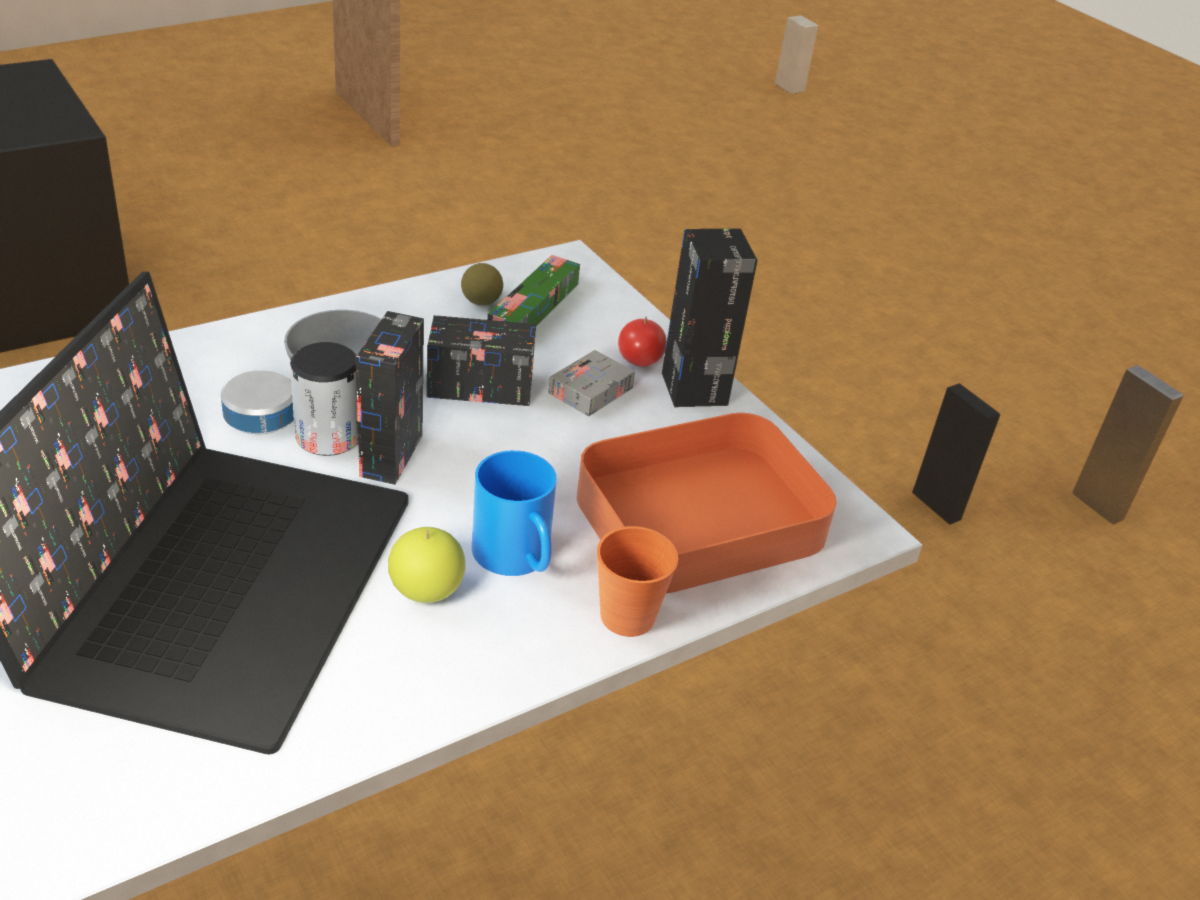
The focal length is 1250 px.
[INFO] the laptop near (x=167, y=547) z distance from camera: 1.3 m
[INFO] far object the box near (x=480, y=360) vs pixel (x=1177, y=336): pixel (x=1177, y=336)
[INFO] viewer distance to the ball near (x=482, y=284): 1.6 m
[INFO] direct distance the ball near (x=482, y=284)–the box near (x=480, y=360): 0.2 m
